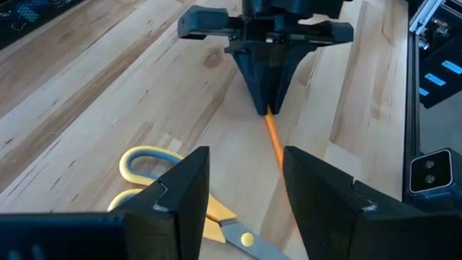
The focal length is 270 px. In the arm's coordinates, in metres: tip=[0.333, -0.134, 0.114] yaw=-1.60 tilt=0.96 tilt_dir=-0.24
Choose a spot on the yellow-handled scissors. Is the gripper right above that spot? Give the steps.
Yellow-handled scissors: pixel (223, 230)
Where the gripper would land: (189, 226)
Gap right in the image ≈ 0.026 m
Gap up in the image ≈ -0.004 m
Image right, in the arm's axes = (cos(yaw), sin(yaw)) = (cos(-1.60), sin(-1.60)) = (-0.029, -1.000)
Image up, in the arm's axes = (-sin(yaw), cos(yaw)) = (1.000, -0.029)
Move = gap right × image right + gap up × image up = 0.026 × (-0.029, -1.000) + (-0.004) × (1.000, -0.029) = (-0.005, -0.026) m
New position = tip + move = (0.333, -0.134) + (-0.005, -0.026) = (0.328, -0.160) m
Distance to move = √((-0.005)² + (-0.026)²) = 0.026 m
Lined up (within 0.02 m)? 0.026 ≥ 0.02, so no
